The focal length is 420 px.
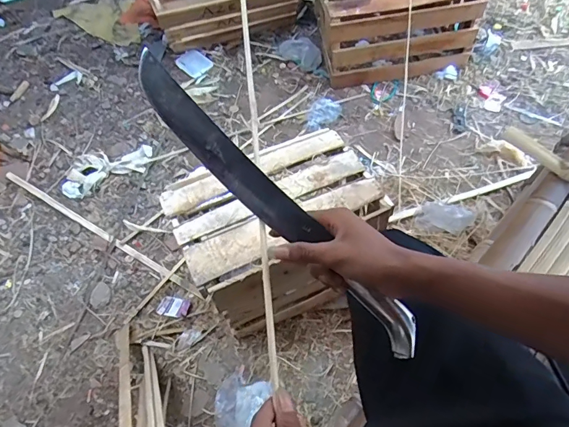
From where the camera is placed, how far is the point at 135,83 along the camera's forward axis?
195.1 cm

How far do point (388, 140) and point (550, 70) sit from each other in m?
0.868

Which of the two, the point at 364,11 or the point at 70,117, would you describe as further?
the point at 70,117

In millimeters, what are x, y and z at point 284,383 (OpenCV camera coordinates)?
(1, 484, 1197)

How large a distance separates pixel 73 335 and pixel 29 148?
89.9 cm

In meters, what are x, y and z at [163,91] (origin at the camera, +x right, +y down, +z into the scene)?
(-0.123, -0.124, 0.429)

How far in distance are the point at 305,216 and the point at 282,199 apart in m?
0.029

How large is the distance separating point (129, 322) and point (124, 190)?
21.10 inches

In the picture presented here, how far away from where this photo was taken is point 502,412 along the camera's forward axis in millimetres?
443

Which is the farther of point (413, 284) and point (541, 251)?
point (541, 251)

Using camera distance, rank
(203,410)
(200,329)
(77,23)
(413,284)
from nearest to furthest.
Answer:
(413,284)
(203,410)
(200,329)
(77,23)

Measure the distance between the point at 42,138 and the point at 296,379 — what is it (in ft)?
4.831

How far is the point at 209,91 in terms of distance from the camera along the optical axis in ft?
6.306

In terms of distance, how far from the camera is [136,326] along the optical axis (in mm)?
1336

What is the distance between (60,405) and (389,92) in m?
1.705

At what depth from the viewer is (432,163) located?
166.5 cm

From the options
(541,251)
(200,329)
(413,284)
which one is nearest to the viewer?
(413,284)

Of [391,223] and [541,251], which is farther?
[391,223]

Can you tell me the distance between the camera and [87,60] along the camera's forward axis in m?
2.090

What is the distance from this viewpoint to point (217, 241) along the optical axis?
1.011 metres

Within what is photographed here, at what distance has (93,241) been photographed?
151.1cm

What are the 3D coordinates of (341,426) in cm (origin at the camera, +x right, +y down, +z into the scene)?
(12.4, 46.2, 91.7)

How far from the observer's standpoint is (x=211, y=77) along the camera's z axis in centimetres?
198.0
